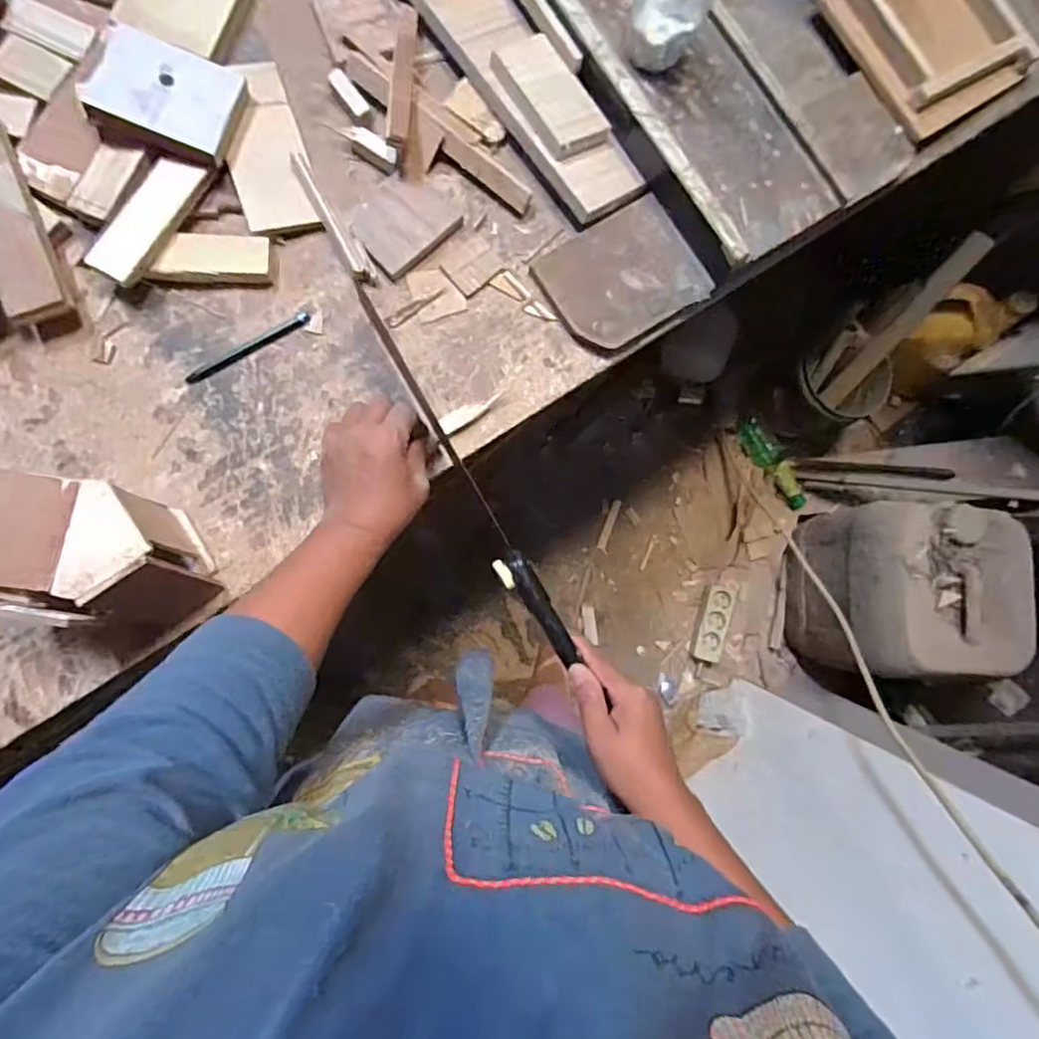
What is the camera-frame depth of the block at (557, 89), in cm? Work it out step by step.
Edge pixels: (511, 44), (589, 149)
Real size across the line of sight ≈ 11.7 cm
Size in the image = √((589 - 511)² + (149 - 44)²) = 131 px
Focal length ≈ 580 px
Distance = focal length × real size / size in the image = 580 × 11.7 / 131 = 51.8 cm
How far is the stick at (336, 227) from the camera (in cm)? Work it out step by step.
Edge pixels: (290, 155), (370, 283)
Real size across the line of sight ≈ 13.1 cm
Size in the image = √((370 - 290)² + (283 - 155)²) = 151 px
Distance = focal length × real size / size in the image = 580 × 13.1 / 151 = 50.3 cm
